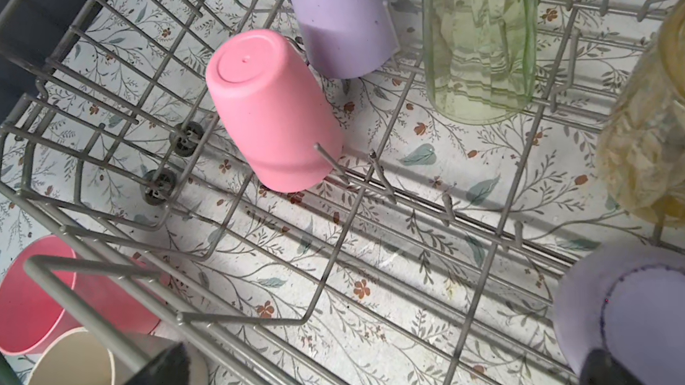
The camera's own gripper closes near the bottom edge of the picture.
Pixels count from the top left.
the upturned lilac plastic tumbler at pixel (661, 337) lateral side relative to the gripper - Right
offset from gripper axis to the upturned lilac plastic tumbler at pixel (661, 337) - Right by 9.4 cm, down by 3.5 cm
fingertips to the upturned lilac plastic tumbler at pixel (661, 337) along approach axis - 3.8 cm
